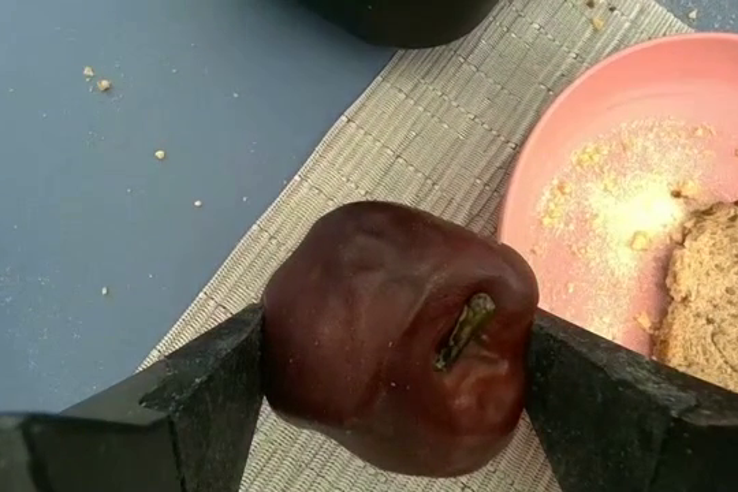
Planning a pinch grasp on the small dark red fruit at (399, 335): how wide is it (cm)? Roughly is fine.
6 cm.
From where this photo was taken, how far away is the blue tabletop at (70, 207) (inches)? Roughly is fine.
6 in.
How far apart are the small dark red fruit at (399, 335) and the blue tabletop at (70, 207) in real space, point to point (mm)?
123 mm.
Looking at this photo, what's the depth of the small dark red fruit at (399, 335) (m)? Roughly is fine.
0.08 m.
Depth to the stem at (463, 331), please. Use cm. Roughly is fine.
8 cm.
